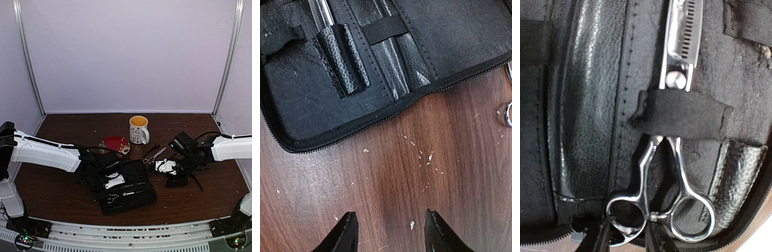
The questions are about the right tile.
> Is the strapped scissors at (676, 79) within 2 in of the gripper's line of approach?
no
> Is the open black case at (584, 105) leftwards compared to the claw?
yes
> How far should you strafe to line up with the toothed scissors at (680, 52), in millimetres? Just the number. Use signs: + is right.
21
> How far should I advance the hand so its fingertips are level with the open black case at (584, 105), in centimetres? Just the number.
0.7
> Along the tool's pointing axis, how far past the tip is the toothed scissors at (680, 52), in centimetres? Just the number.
0.8
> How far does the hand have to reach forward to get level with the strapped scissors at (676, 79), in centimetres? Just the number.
0.6
